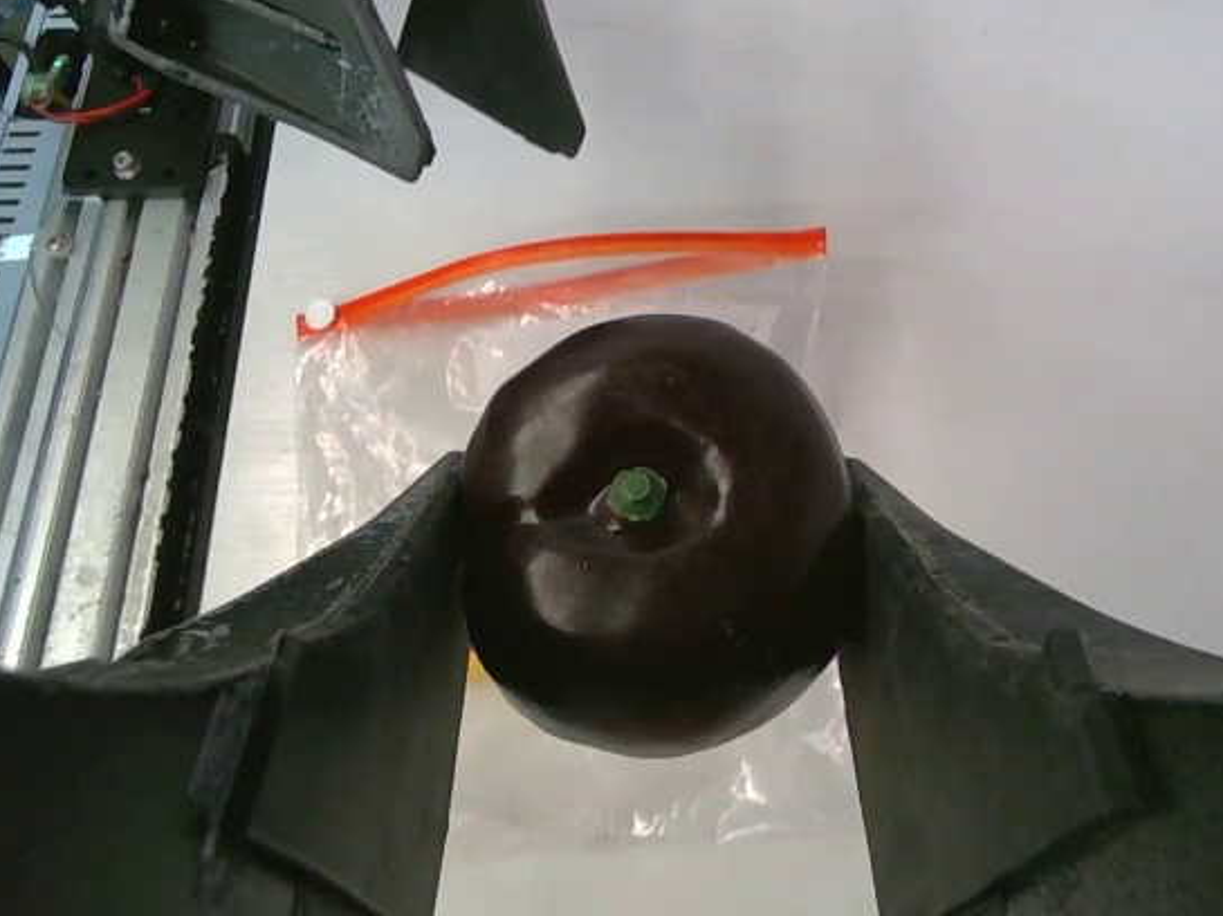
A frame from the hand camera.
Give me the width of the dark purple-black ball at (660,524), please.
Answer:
2.1 in
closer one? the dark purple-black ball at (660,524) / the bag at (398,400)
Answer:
the dark purple-black ball
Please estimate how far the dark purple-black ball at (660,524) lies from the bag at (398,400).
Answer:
13.2 in
